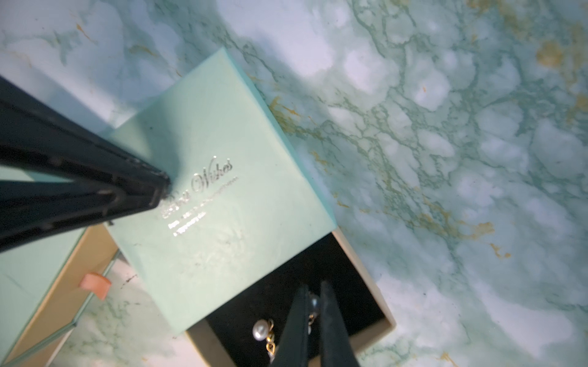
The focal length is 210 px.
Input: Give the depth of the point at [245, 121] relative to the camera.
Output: 93 mm.
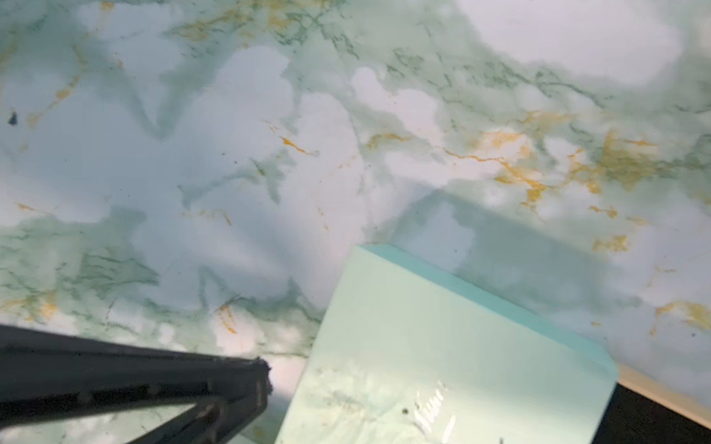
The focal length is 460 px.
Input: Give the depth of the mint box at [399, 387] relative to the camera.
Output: 144 mm.
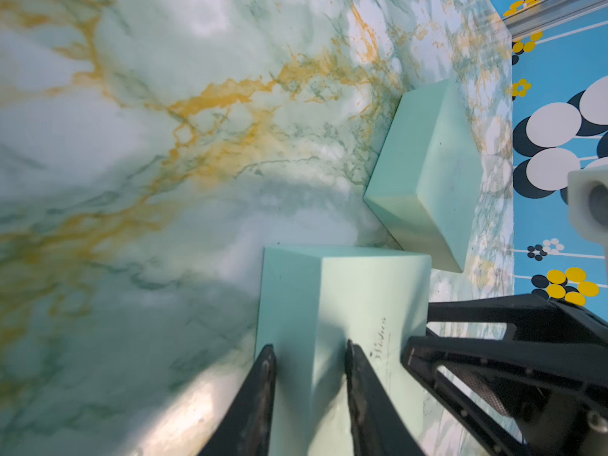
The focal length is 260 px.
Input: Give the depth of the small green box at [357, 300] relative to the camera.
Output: 103 mm.
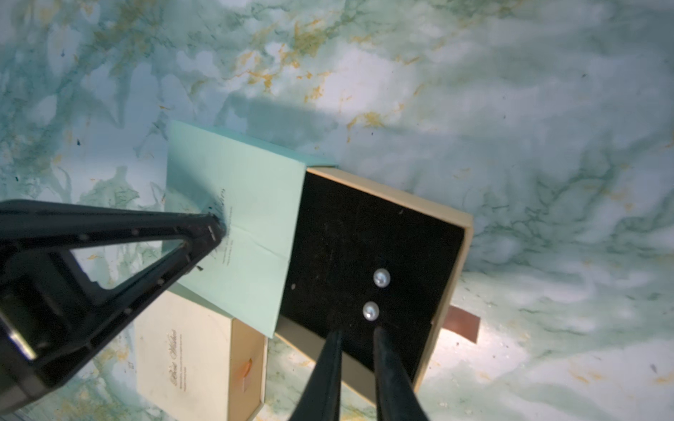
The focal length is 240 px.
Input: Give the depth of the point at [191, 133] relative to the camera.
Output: 140 mm.
